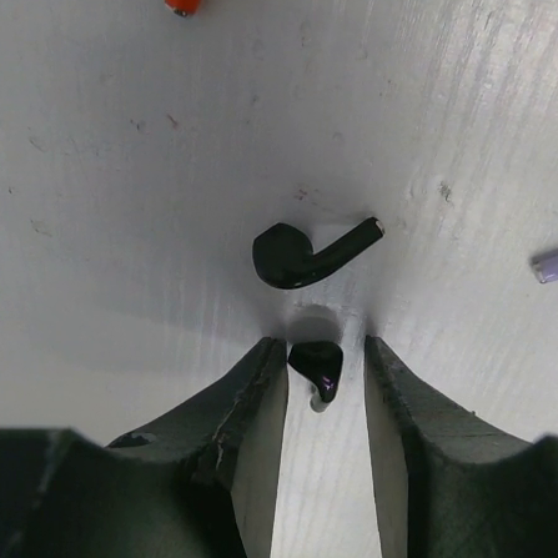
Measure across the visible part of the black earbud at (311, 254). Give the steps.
Actual span ≈ 2.7 cm
Edges: (254, 258), (362, 251)
Apparent span = √((362 − 254)² + (258 − 251)²) = 108 px
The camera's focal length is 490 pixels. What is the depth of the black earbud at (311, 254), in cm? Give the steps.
Distance = focal length × actual span ÷ apparent span = 490 × 2.7 ÷ 108 = 12.2 cm
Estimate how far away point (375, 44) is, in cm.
9.8
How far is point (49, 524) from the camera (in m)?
0.031
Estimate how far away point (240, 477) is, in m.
0.071
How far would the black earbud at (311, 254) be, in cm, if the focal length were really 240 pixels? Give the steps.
Distance = focal length × actual span ÷ apparent span = 240 × 2.7 ÷ 108 = 6.0 cm
